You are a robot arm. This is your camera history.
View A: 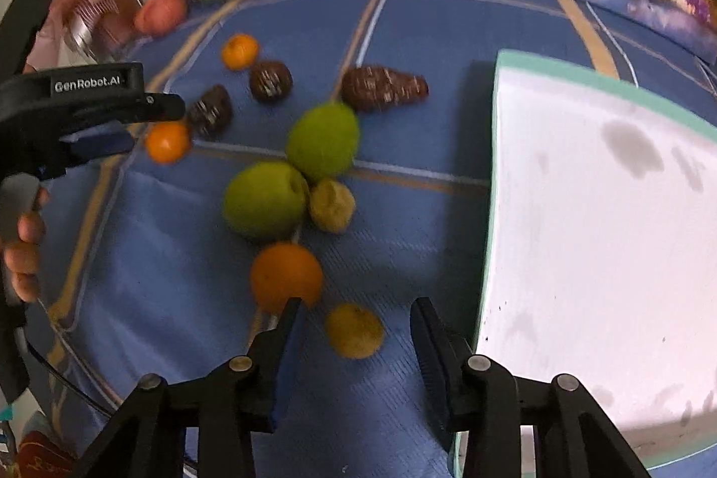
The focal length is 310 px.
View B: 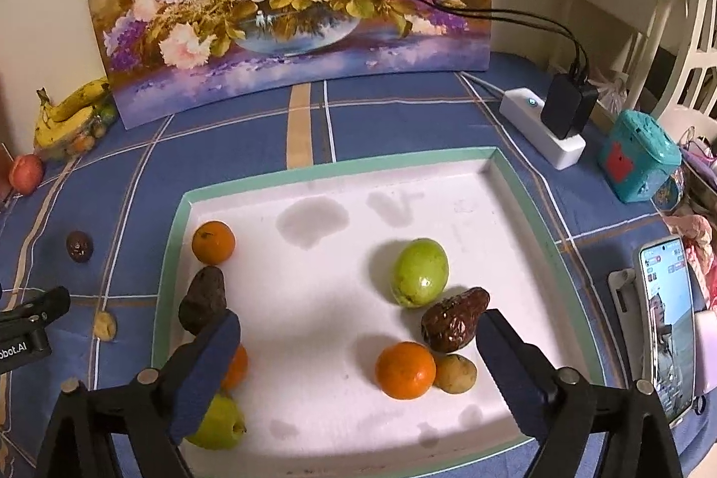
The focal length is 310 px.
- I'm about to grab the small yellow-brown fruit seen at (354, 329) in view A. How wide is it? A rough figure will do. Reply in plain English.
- 3 cm, roughly.
